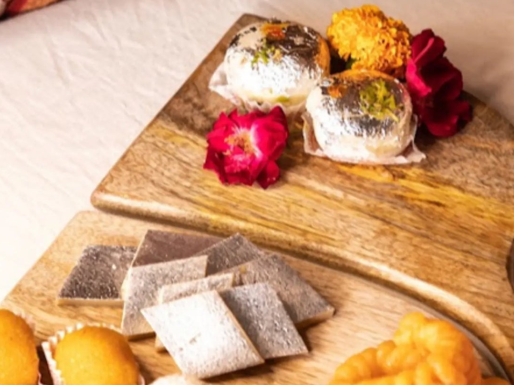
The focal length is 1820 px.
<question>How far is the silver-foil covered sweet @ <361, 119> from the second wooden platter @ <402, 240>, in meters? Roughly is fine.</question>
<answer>Estimated: 0.07 m.</answer>
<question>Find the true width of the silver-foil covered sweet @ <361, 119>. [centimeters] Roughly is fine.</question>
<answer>I'd say 6 cm.</answer>
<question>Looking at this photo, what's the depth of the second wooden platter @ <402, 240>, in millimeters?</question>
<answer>Looks like 951 mm.</answer>
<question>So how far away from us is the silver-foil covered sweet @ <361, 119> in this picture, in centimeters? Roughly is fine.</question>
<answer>I'd say 97 cm.</answer>
